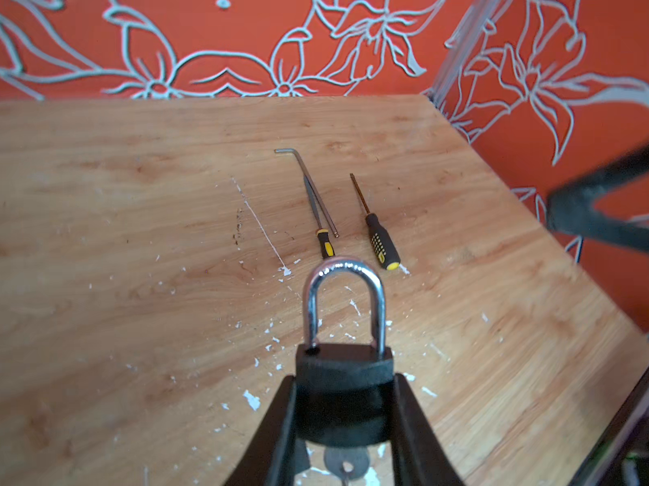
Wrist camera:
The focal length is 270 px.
**Question:** please estimate depth for the small black padlock at column 343, row 379
Measure in metres.
**Answer:** Its depth is about 0.086 m.

**Question:** Do you think the shackle at column 343, row 265 or the hex key at column 312, row 185 is closer to the camera?
**Answer:** The shackle is closest.

**Question:** Depth estimate for the surface at column 269, row 329, please. Measure in metres.
**Answer:** 0.324 m, roughly.

**Question:** distance from camera to the table at column 71, row 211 in metres?
**Answer:** Looks like 0.348 m.

**Question:** farther from camera: the surface at column 364, row 105 or the surface at column 500, row 356?
**Answer:** It's the surface at column 364, row 105.

**Question:** The hex key at column 312, row 185 to the table at column 71, row 211, how far in metres?
**Answer:** approx 0.308 m

**Question:** Depth estimate for the surface at column 327, row 354, please. Measure in metres.
**Answer:** It's roughly 0.091 m from the lens.

**Question:** So how far away from us is the surface at column 637, row 448 in this picture in metres?
**Answer:** Somewhere near 0.341 m.

